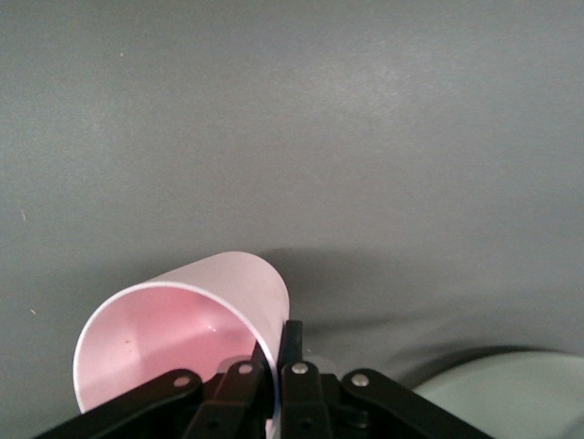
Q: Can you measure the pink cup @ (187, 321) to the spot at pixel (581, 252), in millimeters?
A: Roughly 239 millimeters in a straight line.
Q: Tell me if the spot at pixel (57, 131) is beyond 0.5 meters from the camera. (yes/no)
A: No.
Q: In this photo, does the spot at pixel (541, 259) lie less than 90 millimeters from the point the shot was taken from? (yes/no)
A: No.
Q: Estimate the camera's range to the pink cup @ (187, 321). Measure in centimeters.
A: It's roughly 20.2 centimeters from the lens.
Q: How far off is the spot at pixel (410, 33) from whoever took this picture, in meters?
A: About 0.207 meters from the camera.
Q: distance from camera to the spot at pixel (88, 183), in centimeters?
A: About 22.0 centimeters.
